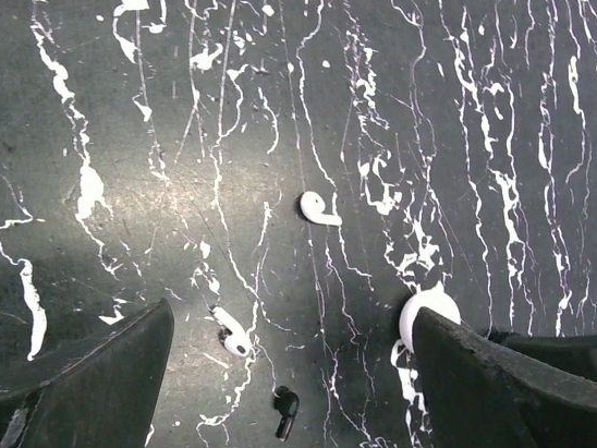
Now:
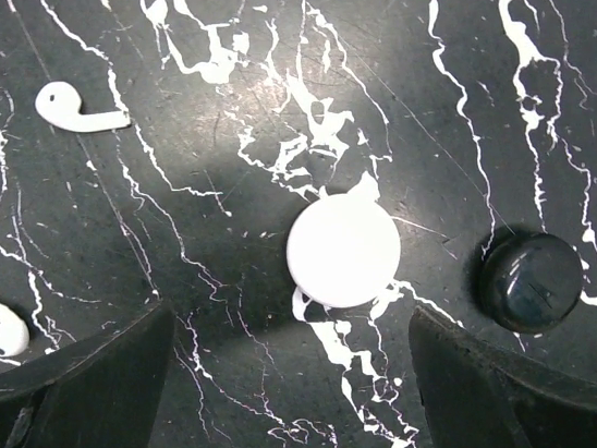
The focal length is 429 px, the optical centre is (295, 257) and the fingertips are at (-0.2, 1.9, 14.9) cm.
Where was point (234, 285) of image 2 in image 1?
[365, 334]
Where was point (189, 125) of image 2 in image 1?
[365, 233]
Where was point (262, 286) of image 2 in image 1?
[378, 338]
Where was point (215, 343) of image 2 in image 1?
[345, 372]
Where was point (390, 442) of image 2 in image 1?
out of view
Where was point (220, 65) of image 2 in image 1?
[386, 205]
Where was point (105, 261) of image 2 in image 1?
[300, 303]
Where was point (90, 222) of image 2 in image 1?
[300, 277]
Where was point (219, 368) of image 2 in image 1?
[343, 391]
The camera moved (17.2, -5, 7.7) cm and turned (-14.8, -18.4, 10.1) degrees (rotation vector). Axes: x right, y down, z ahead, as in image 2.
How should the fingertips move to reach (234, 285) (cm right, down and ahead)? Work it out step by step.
Match in image 1: (365, 334)
Lens distortion: small
Corrected for the turn = (365, 334) rotated by (14.8, 18.4, -10.1) degrees = (523, 196)
Disparity in x = 523 - 234 = 289 px
Pixels from centre = 523 - 295 = 228 px
Depth = (focal length * move right - pixels from centre * move ahead) / disparity = (429 * 17.2 - 228 * 7.7) / 289 = (7378.8 - 1755.6) / 289 = 5623.2 / 289 = 19.5 cm
Right of the camera = (x - centre x) * depth / focal length = (234 - 295) * 19.5 / 429 = -2.8 cm
Down from the camera = (y - centre y) * depth / focal length = (285 - 257) * 19.5 / 429 = 1.3 cm
From the fingertips = (right, down, depth) - fingertips = (-2.8, 1.3, 19.5) - (-0.2, 1.9, 14.9) = (-2.6, -0.6, 4.6) cm
Between the fingers? no
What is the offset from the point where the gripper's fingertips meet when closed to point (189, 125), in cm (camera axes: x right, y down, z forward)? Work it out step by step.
Match in image 1: (365, 233)
Lens distortion: small
Corrected for the turn = (365, 233) rotated by (14.8, 18.4, -10.1) degrees = (511, 79)
Disparity in x = 511 - 189 = 322 px
Pixels from centre = 511 - 295 = 216 px
Depth = (focal length * move right - pixels from centre * move ahead) / disparity = (429 * 17.2 - 216 * 7.7) / 322 = (7378.8 - 1663.2) / 322 = 5715.6 / 322 = 17.8 cm
Right of the camera = (x - centre x) * depth / focal length = (189 - 295) * 17.8 / 429 = -4.4 cm
Down from the camera = (y - centre y) * depth / focal length = (125 - 257) * 17.8 / 429 = -5.5 cm
From the fingertips = (right, down, depth) - fingertips = (-4.4, -5.5, 17.8) - (-0.2, 1.9, 14.9) = (-4.2, -7.4, 2.9) cm
Between the fingers? no
